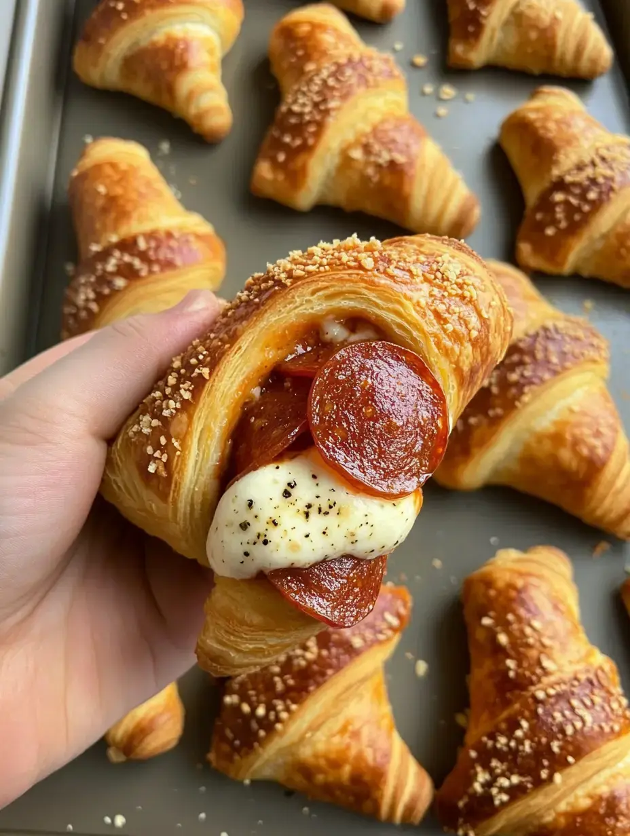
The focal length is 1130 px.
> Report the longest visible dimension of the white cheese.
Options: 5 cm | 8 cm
5 cm
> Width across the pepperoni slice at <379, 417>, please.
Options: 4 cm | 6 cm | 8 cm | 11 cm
4 cm
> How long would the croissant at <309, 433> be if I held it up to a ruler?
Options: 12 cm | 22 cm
12 cm
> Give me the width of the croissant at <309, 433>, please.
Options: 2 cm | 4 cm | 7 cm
7 cm
